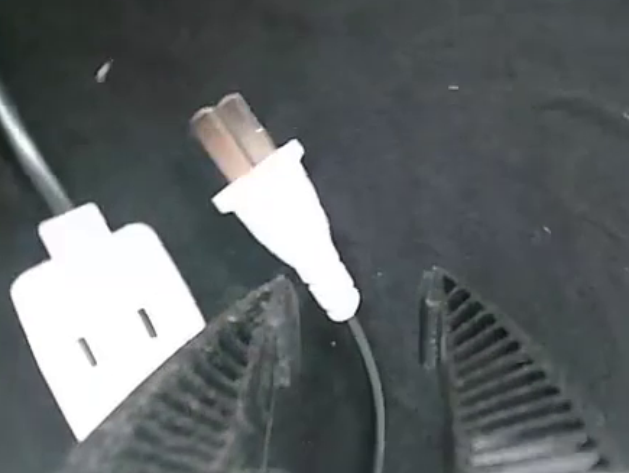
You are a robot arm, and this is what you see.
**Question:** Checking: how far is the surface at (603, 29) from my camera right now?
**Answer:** 162 millimeters

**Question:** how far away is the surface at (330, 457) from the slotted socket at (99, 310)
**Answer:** 63 millimeters

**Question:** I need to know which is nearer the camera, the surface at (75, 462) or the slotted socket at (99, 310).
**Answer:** The surface at (75, 462)

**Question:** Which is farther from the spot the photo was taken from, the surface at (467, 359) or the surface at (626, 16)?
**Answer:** The surface at (626, 16)

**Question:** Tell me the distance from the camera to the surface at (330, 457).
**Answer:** 157 millimeters

